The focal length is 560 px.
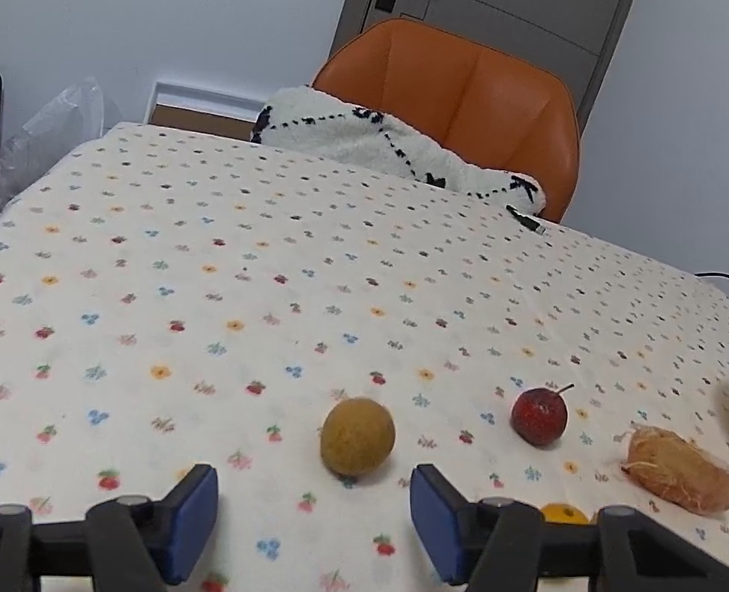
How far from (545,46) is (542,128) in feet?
3.086

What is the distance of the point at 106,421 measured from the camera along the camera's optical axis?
0.172m

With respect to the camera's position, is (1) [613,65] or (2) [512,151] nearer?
(2) [512,151]

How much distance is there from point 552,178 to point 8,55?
1.603 meters

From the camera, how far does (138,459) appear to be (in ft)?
0.535

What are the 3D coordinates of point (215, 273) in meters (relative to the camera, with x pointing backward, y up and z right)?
(-0.274, 0.012, -0.075)

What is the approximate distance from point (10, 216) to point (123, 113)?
4.903ft

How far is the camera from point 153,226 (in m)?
0.298

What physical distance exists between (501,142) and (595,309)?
0.614 meters

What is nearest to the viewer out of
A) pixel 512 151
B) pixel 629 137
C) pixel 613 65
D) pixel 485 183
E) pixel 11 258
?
pixel 11 258

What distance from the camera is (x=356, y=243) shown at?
359 mm

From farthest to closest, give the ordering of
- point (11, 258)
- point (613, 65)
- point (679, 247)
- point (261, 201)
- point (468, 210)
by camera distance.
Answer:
point (613, 65) → point (679, 247) → point (468, 210) → point (261, 201) → point (11, 258)

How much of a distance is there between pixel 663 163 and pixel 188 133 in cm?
137.9

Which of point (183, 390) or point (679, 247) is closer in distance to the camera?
point (183, 390)

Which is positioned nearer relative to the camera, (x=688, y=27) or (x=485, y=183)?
(x=485, y=183)

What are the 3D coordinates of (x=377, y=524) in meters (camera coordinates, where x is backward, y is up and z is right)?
(-0.173, -0.075, 0.005)

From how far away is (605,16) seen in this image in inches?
62.70

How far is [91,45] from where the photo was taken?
56.21 inches

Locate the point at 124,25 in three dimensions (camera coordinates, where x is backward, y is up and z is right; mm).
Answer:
(-1420, 831, -694)

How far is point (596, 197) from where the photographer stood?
5.486 ft

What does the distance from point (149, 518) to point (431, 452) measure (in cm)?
13.3

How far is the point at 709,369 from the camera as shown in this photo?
0.388m

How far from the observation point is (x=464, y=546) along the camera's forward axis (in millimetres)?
102
